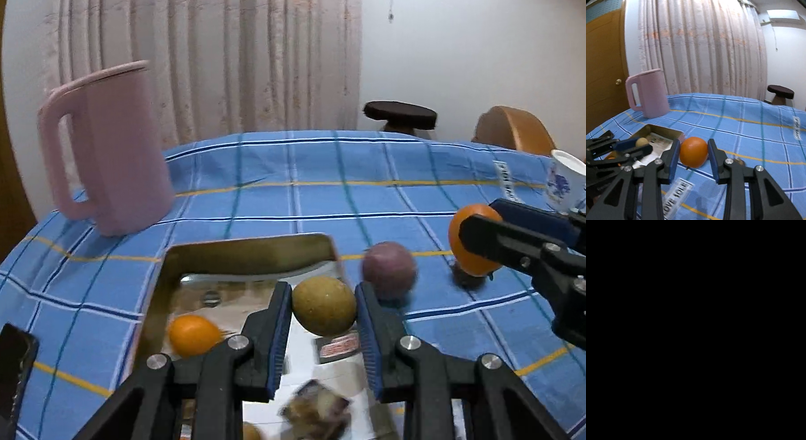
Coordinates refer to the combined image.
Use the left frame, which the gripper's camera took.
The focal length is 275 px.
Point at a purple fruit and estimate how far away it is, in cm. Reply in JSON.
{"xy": [388, 273], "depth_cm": 20.9}
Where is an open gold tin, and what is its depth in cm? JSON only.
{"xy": [247, 256], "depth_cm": 23.8}
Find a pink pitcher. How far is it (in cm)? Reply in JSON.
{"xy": [108, 153], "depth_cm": 25.0}
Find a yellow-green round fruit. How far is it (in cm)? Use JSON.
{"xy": [324, 305], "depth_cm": 10.9}
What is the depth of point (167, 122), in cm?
88.8
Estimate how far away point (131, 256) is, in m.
0.262
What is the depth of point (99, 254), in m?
0.260
